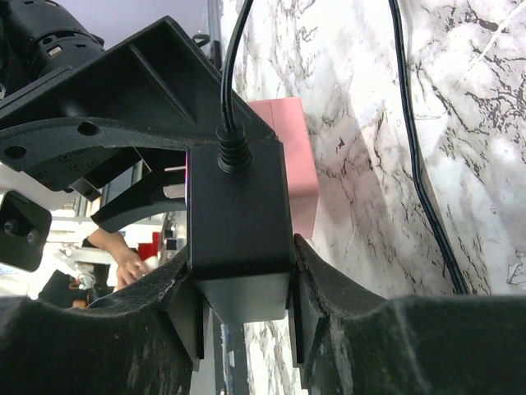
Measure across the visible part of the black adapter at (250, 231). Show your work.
Actual size: about 2.9 cm
Endpoints: (187, 236), (291, 229)
Size in the image = sqrt((291 - 187)^2 + (236 - 229)^2) = 104 px
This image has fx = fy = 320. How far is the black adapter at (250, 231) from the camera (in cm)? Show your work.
Depth = focal length * actual size / size in the image = 320 * 2.9 / 104 = 8.9 cm
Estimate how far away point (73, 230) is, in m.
2.22
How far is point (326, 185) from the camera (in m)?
0.20
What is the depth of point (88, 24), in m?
0.69
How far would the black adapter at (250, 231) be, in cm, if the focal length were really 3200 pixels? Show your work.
Depth = focal length * actual size / size in the image = 3200 * 2.9 / 104 = 89.2 cm
